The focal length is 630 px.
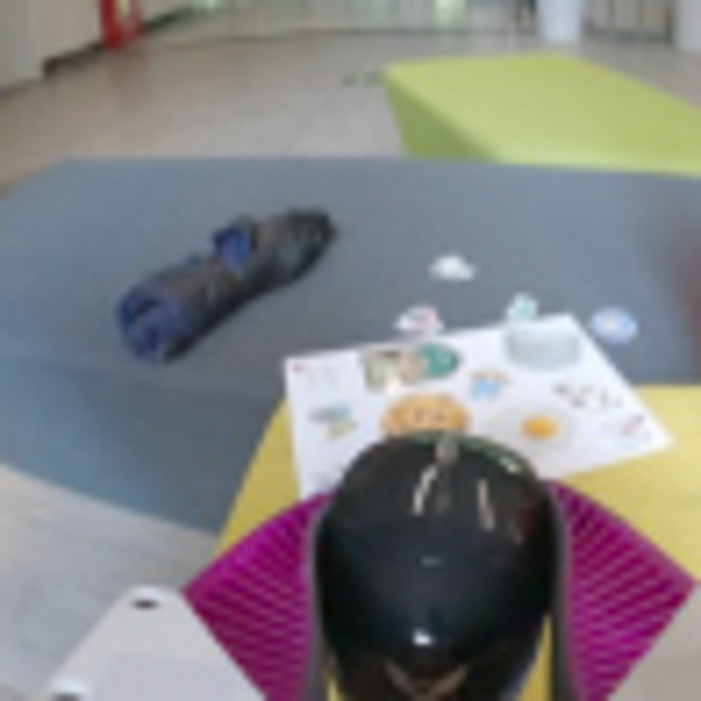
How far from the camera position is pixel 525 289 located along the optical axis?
0.545m

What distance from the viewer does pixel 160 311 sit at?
49.9 centimetres

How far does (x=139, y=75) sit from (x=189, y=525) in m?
3.450

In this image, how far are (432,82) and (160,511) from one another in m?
0.937

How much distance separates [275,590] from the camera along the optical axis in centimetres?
11.3

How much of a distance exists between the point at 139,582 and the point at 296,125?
6.477ft

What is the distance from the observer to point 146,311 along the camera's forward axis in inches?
19.82

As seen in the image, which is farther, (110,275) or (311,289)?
(110,275)

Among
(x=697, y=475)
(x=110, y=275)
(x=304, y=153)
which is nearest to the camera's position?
(x=697, y=475)

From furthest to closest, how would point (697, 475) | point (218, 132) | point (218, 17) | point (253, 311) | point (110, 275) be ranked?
1. point (218, 17)
2. point (218, 132)
3. point (110, 275)
4. point (253, 311)
5. point (697, 475)

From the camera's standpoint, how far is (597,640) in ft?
0.293

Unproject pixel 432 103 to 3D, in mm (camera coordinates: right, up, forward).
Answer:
(141, 434, 1040)

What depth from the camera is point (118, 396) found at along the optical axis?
1.833 ft

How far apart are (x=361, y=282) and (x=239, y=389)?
0.164 meters

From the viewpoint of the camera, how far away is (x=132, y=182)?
854 mm

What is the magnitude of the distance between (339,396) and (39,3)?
15.223 feet

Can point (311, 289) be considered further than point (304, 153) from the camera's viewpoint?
No

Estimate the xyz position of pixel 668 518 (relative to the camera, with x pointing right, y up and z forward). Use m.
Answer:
(0.160, -0.093, 0.287)

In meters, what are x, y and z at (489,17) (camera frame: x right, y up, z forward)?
(1.031, 2.521, 4.209)

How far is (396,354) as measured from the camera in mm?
425

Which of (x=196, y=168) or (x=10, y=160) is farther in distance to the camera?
(x=10, y=160)

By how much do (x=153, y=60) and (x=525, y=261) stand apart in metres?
4.029

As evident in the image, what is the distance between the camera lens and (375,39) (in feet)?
12.102
